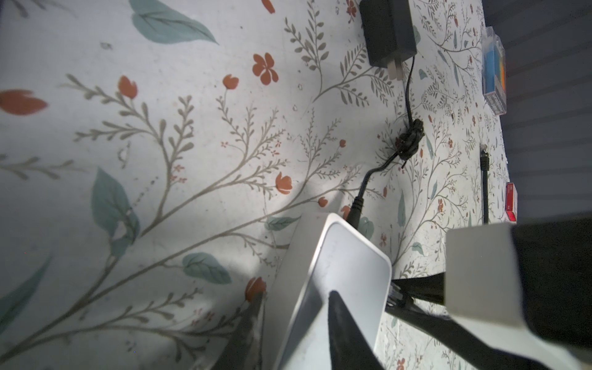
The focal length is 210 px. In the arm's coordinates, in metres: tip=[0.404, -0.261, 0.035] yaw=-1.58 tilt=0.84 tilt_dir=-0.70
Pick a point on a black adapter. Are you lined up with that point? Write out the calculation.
Black adapter: at (387, 23)
Spot straight below the gripper: (294, 305)
Error right in the image ≈ 0.082 m
Error up in the image ≈ 0.174 m
Image right, in the arm's axes = (cos(yaw), sin(yaw)) = (cos(-1.58), sin(-1.58)) = (-0.009, -1.000)
Image up, in the arm's axes = (-sin(yaw), cos(yaw)) = (1.000, -0.009)
Move = error right × image right + error up × image up = 0.082 × (-0.009, -1.000) + 0.174 × (1.000, -0.009) = (0.173, -0.084) m
Goal = tip + move = (0.404, -0.261) + (0.173, -0.084) = (0.577, -0.345) m
Length of the move = √(0.173² + (-0.084)²) = 0.192 m
Lined up (within 0.02 m)? 0.192 ≥ 0.02, so no
